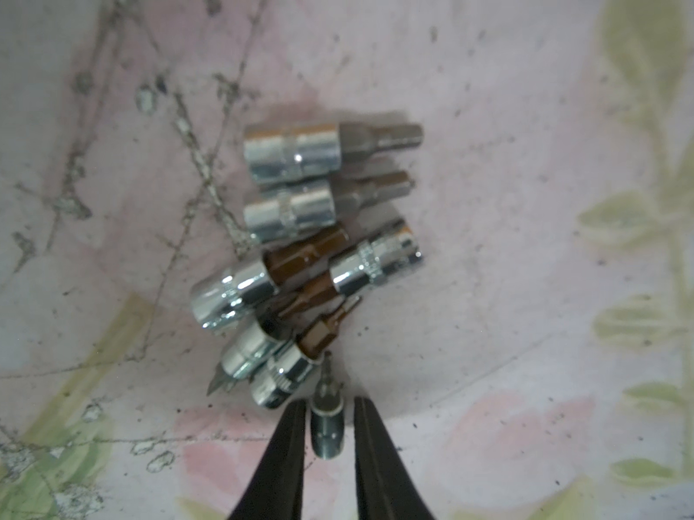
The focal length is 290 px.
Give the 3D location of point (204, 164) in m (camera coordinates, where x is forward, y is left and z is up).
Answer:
(0.061, 0.031, 0.020)

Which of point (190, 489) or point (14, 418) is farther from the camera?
point (190, 489)

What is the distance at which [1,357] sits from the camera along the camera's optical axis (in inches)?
3.21

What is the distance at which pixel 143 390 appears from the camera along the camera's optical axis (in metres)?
0.09

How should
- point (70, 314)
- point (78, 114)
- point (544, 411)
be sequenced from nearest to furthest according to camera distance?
point (78, 114) → point (70, 314) → point (544, 411)

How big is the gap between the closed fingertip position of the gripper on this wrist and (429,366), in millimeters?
36

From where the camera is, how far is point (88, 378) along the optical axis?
0.283 feet

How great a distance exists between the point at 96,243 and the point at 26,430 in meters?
0.08

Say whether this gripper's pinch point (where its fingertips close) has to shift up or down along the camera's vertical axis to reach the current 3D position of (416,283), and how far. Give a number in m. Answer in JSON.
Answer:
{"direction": "up", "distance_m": 0.043}

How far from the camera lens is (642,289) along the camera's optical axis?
0.265 feet

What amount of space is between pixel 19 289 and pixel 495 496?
173 millimetres

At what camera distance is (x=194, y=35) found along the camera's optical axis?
0.05m

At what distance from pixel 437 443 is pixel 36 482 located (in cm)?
15.4

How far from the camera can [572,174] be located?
0.07m

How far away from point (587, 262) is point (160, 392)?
0.13 m

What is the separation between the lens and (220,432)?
0.325 feet

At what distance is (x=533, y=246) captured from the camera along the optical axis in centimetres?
7.4

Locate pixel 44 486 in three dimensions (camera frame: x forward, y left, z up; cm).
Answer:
(11.0, 12.0, -8.4)

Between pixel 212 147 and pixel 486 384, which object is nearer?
pixel 212 147

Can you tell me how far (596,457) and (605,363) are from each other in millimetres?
44

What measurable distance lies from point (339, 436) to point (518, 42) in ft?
0.33

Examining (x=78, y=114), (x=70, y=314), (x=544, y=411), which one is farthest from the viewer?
(x=544, y=411)

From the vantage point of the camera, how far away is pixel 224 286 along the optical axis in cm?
6.4

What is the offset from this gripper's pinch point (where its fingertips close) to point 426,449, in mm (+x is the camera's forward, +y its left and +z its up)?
(11, -34, -14)

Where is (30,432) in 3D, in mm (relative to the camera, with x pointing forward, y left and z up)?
(96, 111, -56)

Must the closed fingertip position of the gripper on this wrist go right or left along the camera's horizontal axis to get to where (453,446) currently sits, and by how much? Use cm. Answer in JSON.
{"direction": "right", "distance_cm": 4.3}
